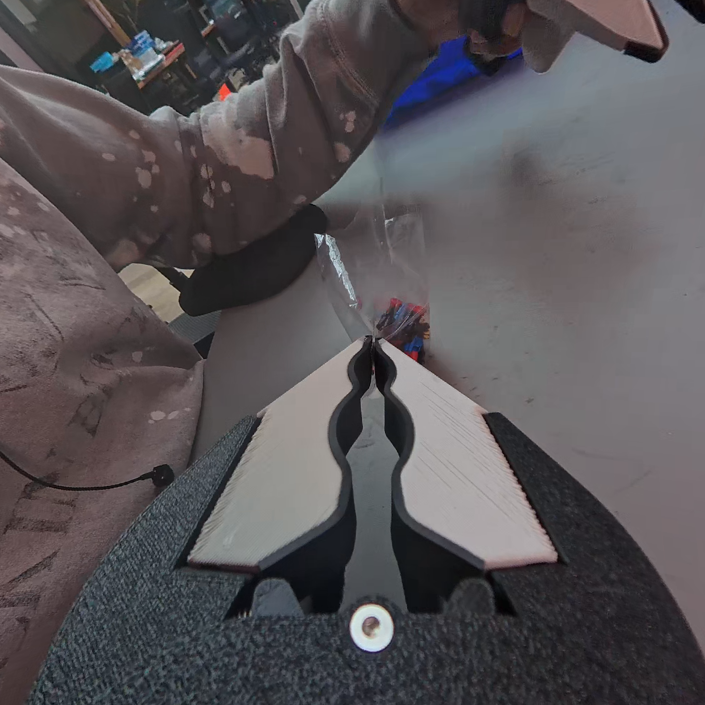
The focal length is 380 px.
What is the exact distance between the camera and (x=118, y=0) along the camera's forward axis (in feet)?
15.677

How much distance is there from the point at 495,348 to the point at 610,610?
6.27 inches

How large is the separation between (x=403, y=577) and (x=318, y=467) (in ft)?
0.333

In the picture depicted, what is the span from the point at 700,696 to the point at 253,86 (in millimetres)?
420

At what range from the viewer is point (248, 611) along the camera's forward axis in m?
0.057

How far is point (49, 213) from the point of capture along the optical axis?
276mm

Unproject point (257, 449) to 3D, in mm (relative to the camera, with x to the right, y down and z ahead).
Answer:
(-21, 22, 86)

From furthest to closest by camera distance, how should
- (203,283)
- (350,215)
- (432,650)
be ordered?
(203,283), (350,215), (432,650)

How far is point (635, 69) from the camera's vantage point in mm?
293

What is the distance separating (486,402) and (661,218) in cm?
13.7

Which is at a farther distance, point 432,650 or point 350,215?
point 350,215

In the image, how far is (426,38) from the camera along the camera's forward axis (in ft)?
0.932

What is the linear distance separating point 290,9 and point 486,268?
2492mm

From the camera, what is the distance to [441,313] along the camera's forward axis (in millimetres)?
239

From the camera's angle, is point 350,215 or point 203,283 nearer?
point 350,215

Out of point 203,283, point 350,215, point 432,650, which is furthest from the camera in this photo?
point 203,283

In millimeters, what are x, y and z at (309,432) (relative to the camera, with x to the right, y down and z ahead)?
(-10, 19, 90)

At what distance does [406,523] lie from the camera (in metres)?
0.068

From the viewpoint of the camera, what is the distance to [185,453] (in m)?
0.269

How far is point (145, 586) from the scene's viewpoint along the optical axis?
0.060m

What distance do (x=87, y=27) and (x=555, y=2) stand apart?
6.633 metres

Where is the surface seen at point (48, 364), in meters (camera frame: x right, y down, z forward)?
(-0.168, 0.009, 0.226)
